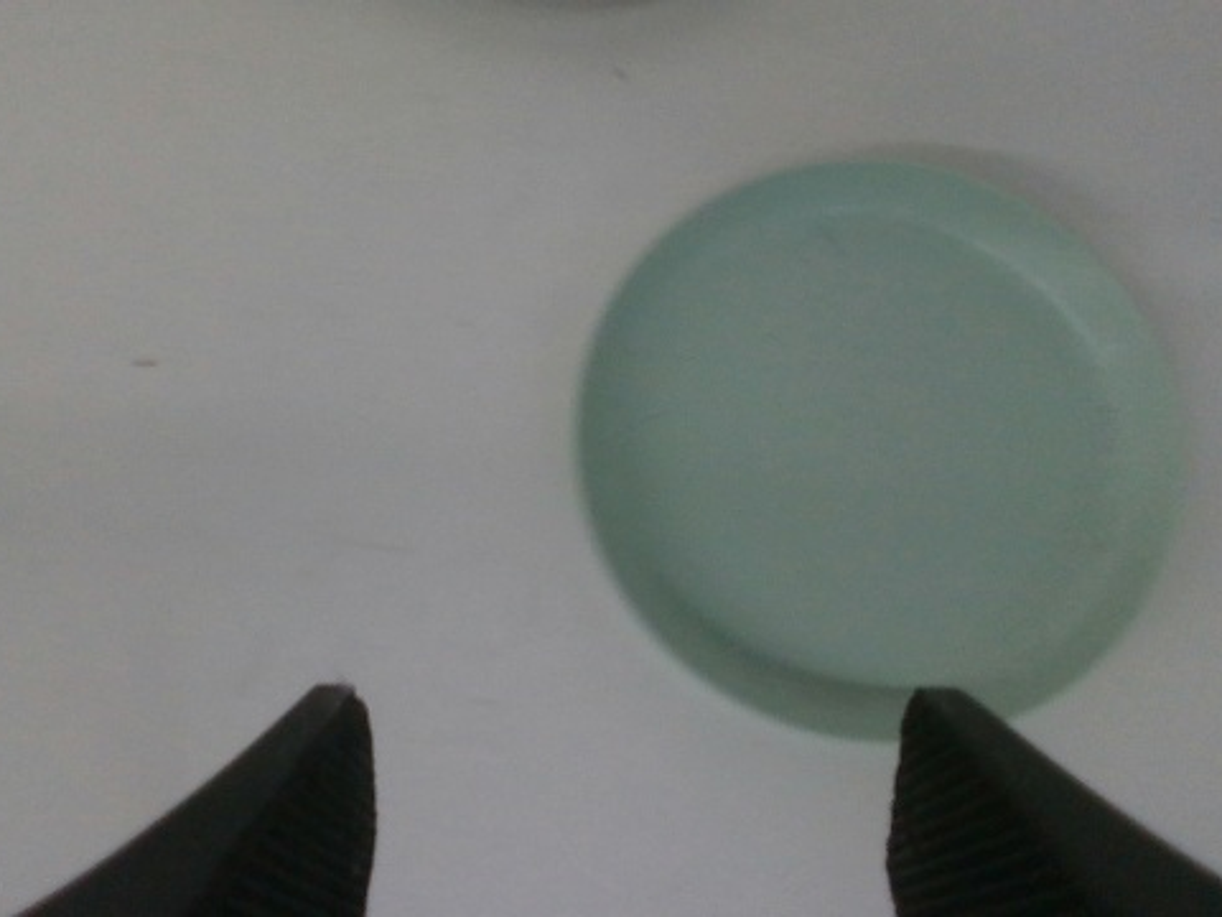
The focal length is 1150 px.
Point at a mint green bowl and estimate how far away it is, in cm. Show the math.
Position in the image: (879, 447)
Endpoints: (586, 502), (1171, 390)
Apparent span = √((1171 - 586)² + (502 - 390)²) = 596 px
Real span ≈ 19.0 cm
Distance = focal length × real span / apparent span = 1150 × 19.0 / 596 = 36.7 cm
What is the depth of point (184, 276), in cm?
38.3
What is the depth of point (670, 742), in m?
0.35
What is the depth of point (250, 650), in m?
0.35
